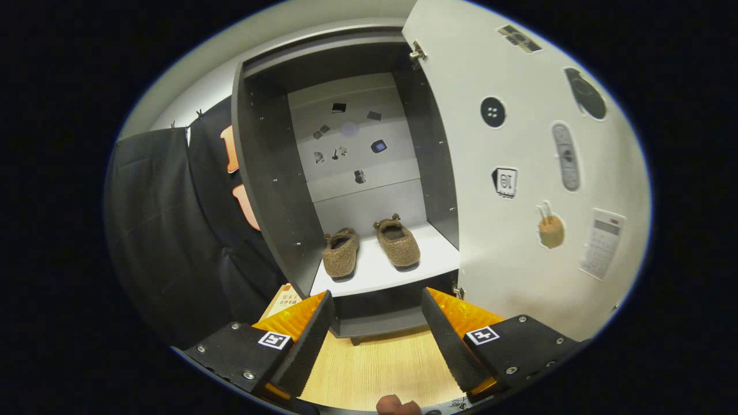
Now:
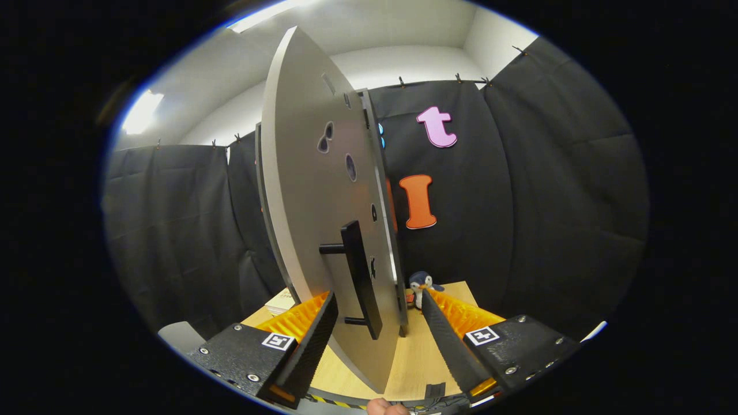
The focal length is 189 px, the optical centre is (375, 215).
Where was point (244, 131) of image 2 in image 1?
[206, 106]
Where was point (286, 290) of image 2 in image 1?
[286, 293]
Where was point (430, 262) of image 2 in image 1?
hidden
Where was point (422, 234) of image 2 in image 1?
hidden
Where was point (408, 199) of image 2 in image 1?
hidden
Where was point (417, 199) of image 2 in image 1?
hidden
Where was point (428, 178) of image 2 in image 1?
hidden
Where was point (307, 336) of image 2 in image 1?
on the gripper
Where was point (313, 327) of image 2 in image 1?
on the gripper
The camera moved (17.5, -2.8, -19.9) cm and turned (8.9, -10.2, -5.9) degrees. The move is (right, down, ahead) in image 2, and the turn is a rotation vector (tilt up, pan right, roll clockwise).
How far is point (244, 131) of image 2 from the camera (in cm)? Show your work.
Match in image 1: (206, 106)
Lens distortion: too large to triangulate
Estimated depth: about 103.7 cm
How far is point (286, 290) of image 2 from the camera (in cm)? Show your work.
Match in image 1: (286, 293)
Lens distortion: too large to triangulate
Estimated depth: about 80.2 cm
